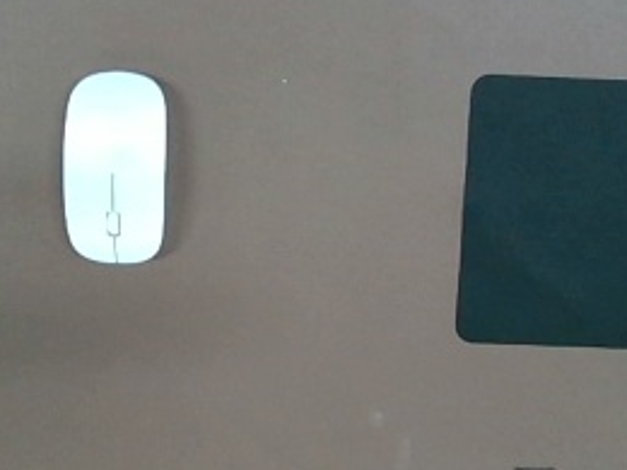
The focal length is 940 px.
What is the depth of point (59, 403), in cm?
56.7
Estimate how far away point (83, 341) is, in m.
0.562
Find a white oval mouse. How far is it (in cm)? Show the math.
Location: (116, 169)
Endpoints: (114, 71), (114, 263)
Apparent size = 263 - 71 = 192 px
Real size ≈ 11.2 cm
Distance from the camera = focal length · real size / apparent size = 940 · 11.2 / 192 = 54.8 cm
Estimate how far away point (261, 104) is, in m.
0.544
